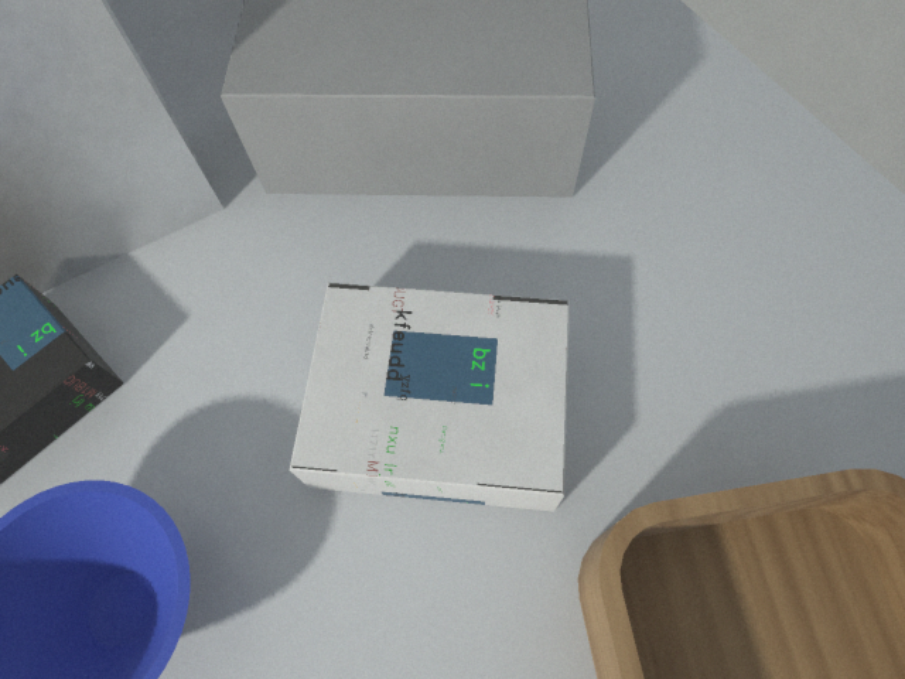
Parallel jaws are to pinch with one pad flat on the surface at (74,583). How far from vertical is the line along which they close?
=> 54 degrees
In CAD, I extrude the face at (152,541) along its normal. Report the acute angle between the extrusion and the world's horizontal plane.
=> 33 degrees
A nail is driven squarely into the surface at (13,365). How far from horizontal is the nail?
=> 90 degrees
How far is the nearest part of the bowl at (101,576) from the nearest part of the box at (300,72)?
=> 16.4 centimetres
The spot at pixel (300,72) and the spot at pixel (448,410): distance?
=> 16.3 centimetres
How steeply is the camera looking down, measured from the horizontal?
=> 65 degrees
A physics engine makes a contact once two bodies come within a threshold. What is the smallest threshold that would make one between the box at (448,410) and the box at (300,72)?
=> 7.2 centimetres
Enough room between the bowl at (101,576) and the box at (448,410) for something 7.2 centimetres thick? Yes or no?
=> no
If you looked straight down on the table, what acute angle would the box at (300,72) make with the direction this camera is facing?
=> 84 degrees
